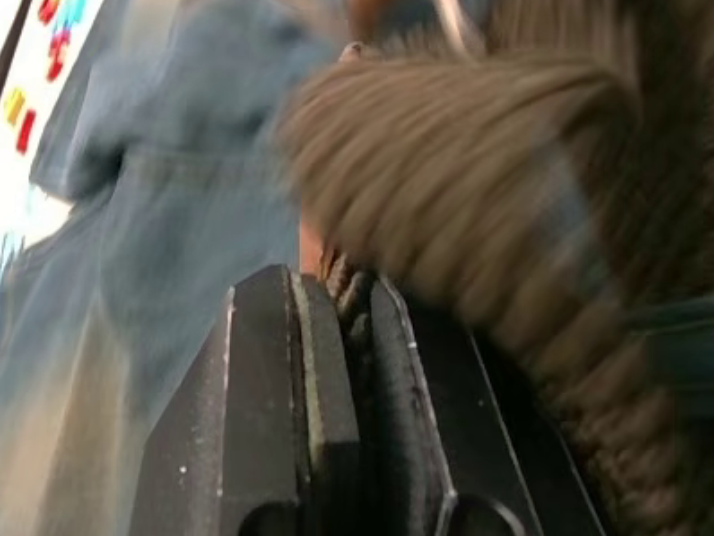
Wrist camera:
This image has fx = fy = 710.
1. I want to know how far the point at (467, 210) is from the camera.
The depth is 0.065 m.
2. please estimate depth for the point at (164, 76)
About 0.299 m.
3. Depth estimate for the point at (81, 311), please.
Around 0.322 m.
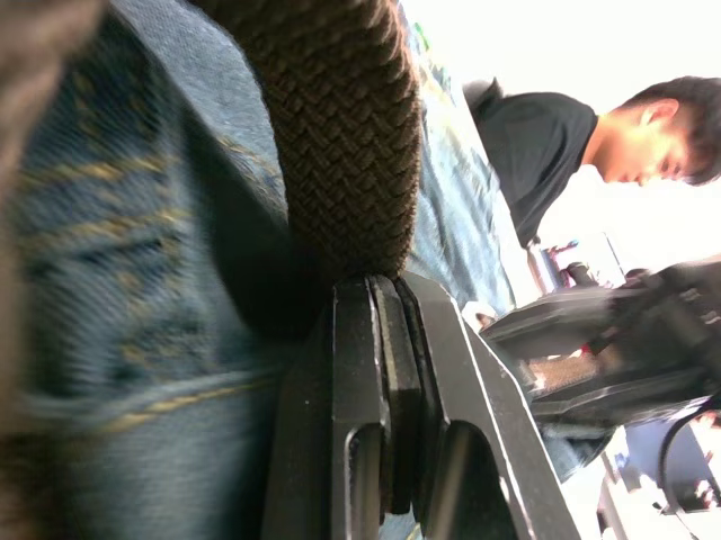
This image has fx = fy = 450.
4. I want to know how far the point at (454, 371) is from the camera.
The depth is 0.062 m.
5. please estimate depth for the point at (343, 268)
About 0.093 m.
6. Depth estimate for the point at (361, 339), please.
Around 0.066 m.
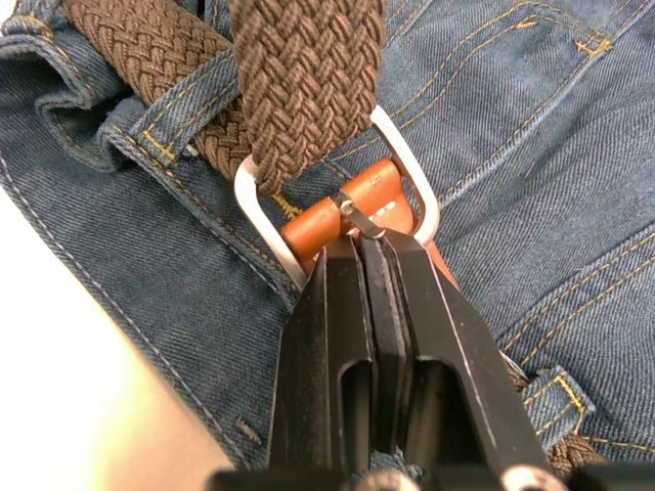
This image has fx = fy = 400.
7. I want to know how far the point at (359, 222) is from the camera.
The depth is 0.096 m.
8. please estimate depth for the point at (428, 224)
About 0.100 m.
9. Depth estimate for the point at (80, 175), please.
Around 0.127 m.
